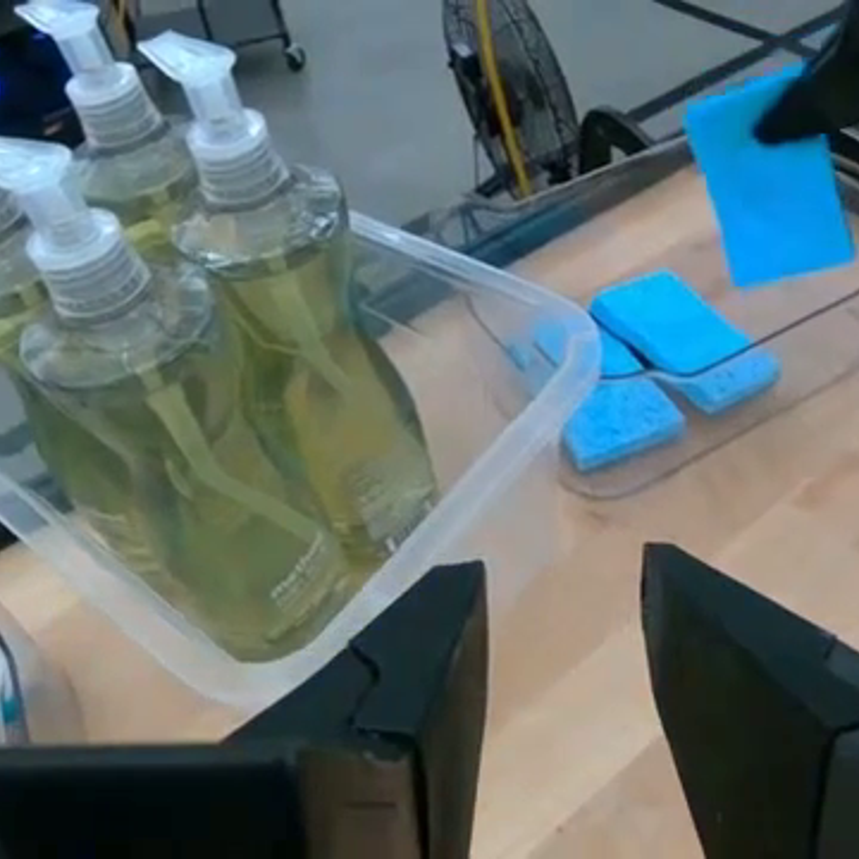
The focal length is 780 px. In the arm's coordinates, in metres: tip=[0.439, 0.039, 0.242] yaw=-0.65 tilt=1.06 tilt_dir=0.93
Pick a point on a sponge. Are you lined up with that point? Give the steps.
Sponge: at (771, 182)
Spot straight below the gripper: below the image
Offset right in the image ~ 0.132 m
Offset up in the image ~ 0.290 m
Image right, in the arm's axes = (cos(yaw), sin(yaw)) = (cos(-0.65), sin(-0.65)) = (0.796, -0.605)
Image up, in the arm's axes = (-sin(yaw), cos(yaw)) = (0.605, 0.796)
Move = offset right * image right + offset up * image up = 0.132 * (0.796, -0.605) + 0.290 * (0.605, 0.796) = (0.281, 0.151) m
Goal = tip + move = (0.439, 0.039) + (0.281, 0.151) = (0.720, 0.190) m
Distance to move = sqrt(0.281**2 + 0.151**2) = 0.319 m
Lined up (within 0.02 m)? 0.319 >= 0.02, so no
